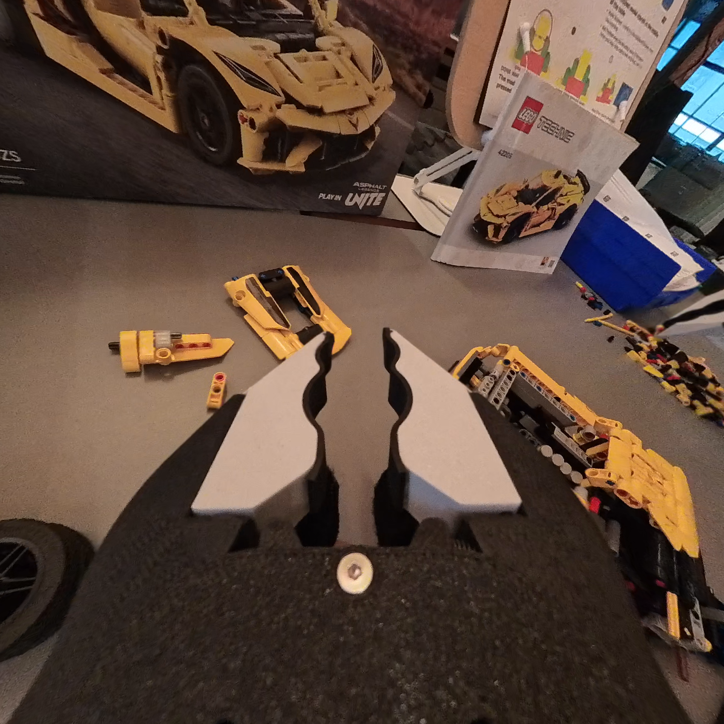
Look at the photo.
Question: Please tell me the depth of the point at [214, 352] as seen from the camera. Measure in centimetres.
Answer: I'd say 20.8 centimetres.

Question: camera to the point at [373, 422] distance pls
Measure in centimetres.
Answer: Roughly 22.6 centimetres from the viewpoint.

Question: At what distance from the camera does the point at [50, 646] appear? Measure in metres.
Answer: Depth: 0.116 metres.

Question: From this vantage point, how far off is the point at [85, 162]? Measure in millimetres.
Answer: I'd estimate 231 millimetres.

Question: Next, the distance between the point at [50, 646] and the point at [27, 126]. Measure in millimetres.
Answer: Around 300 millimetres.

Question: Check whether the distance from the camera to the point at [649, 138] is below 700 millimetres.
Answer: no

